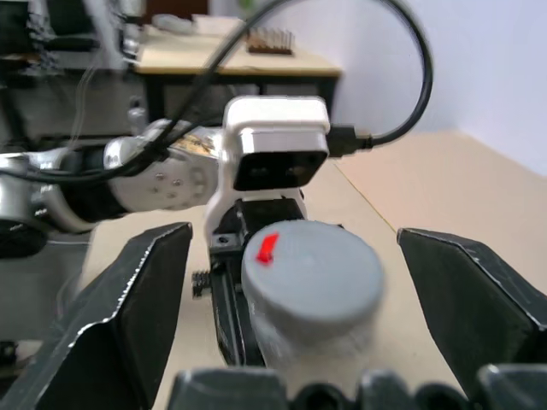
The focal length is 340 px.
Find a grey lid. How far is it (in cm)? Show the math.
Position in the image: (321, 281)
Edges: (242, 275), (382, 275)
Size in pixels = 382 - 242 = 140 px
Physical size ≈ 4.4 cm
Distance from the camera = focal length * physical size / size in pixels = 340 * 4.4 / 140 = 10.7 cm
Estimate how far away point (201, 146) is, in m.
0.242
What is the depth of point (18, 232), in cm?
24.0
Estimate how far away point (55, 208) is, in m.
0.244
